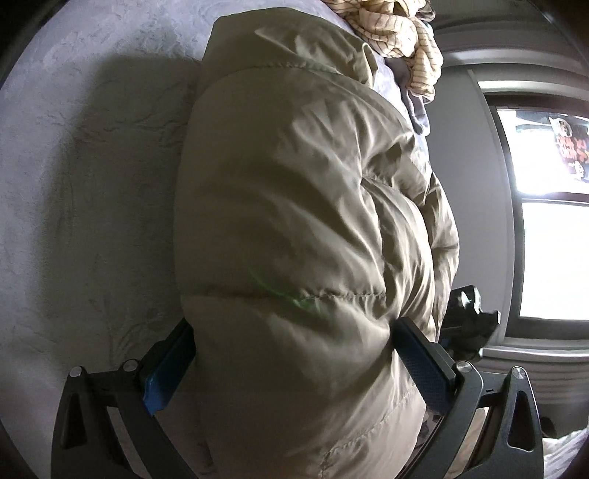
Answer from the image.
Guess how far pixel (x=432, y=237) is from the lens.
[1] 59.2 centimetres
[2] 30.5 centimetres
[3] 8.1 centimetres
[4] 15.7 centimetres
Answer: 4
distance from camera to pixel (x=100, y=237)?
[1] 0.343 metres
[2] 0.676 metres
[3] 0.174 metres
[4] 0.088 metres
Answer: 4
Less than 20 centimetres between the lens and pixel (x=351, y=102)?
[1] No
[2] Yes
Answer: 2
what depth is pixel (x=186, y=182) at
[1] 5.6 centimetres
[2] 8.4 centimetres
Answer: 2
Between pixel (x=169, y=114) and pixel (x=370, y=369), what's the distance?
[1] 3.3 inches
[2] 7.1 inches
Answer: 2
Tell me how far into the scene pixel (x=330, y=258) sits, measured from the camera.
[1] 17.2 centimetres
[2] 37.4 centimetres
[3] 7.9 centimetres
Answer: 3
